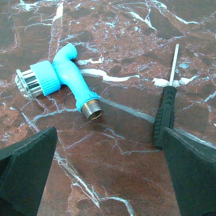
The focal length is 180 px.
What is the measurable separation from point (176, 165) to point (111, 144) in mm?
85

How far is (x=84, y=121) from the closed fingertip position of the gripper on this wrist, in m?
0.060

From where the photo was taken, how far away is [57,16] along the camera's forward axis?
277 millimetres

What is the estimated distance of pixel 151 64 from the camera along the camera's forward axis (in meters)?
0.231

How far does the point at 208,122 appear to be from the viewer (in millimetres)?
196

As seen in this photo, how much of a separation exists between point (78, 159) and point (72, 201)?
40 millimetres

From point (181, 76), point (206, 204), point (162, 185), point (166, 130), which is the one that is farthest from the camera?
point (181, 76)

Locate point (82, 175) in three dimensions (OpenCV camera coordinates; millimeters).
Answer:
(-26, 69, 180)

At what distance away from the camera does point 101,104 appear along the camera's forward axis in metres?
0.212

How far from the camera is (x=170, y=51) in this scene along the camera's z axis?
0.781 feet

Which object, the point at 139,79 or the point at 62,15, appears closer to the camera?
the point at 139,79

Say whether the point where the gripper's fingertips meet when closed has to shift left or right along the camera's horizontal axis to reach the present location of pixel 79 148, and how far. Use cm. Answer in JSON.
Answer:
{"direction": "left", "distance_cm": 2.7}

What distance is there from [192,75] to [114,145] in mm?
132

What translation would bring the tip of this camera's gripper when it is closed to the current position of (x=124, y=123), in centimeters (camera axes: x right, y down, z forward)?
(2.2, -0.2, 5.2)

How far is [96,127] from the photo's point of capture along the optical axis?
0.200 m

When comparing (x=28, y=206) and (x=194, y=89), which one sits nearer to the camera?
(x=28, y=206)

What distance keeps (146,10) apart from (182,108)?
169 mm

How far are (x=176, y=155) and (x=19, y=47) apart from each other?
25.3cm

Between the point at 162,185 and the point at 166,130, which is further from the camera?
the point at 162,185

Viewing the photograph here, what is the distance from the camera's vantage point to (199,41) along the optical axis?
242mm

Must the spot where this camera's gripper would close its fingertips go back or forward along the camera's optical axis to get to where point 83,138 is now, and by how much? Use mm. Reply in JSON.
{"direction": "forward", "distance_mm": 47}

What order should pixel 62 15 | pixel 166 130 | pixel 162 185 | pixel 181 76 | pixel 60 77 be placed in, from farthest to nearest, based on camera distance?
pixel 62 15
pixel 181 76
pixel 60 77
pixel 162 185
pixel 166 130

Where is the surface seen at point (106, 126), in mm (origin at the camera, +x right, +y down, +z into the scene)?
(-1, 21, 200)

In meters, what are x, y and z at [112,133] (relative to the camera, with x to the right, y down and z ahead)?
(0.005, 0.029, 0.196)

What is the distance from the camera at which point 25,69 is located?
23.9 centimetres

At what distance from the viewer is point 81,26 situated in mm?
266

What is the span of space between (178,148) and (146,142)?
0.256ft
